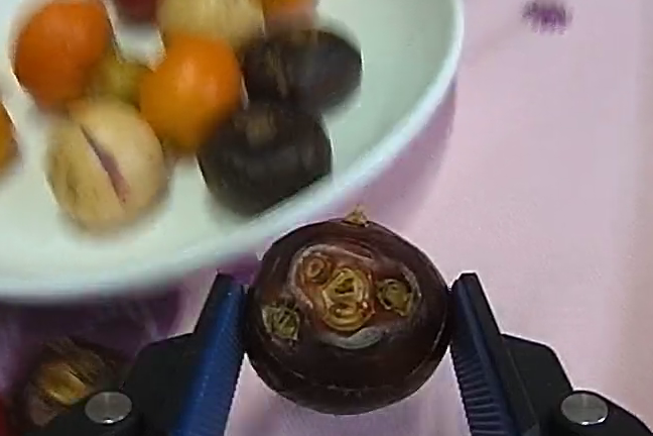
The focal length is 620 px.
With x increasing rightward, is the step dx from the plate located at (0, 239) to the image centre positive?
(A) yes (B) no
A
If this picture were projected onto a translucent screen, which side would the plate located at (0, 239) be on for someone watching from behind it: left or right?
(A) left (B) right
B
